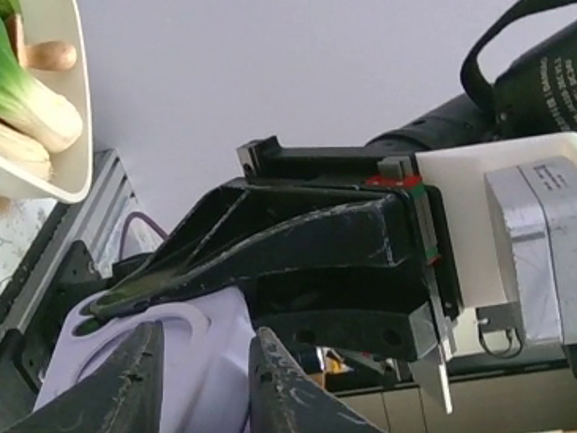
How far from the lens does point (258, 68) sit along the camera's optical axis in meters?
0.807

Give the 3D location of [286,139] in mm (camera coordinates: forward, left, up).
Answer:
(860, 4, 104)

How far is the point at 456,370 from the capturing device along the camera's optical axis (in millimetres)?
4893

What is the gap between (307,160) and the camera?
252 mm

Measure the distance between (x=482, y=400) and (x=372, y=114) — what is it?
14.626 ft

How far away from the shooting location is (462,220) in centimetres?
21.1

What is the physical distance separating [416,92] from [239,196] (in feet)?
2.011

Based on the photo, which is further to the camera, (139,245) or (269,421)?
(139,245)

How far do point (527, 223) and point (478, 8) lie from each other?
666 mm

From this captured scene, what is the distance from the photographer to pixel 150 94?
82.3cm

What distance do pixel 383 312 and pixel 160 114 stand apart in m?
0.682

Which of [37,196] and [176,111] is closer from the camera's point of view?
[37,196]

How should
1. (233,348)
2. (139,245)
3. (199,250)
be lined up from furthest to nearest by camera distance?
(139,245), (199,250), (233,348)

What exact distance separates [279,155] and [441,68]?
0.593 meters

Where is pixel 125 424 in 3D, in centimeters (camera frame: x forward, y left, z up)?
(8.2, 2.2, -2.9)

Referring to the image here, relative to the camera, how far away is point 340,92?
820 millimetres

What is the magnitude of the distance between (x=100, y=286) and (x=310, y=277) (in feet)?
1.438

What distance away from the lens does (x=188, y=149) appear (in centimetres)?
87.0

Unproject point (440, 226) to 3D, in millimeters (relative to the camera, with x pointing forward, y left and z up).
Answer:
(214, -50, -4)

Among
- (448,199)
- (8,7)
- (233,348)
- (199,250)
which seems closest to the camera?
(233,348)

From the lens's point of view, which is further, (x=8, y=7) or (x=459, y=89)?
(x=459, y=89)

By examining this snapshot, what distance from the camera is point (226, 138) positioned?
0.860m

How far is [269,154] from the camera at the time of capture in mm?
267
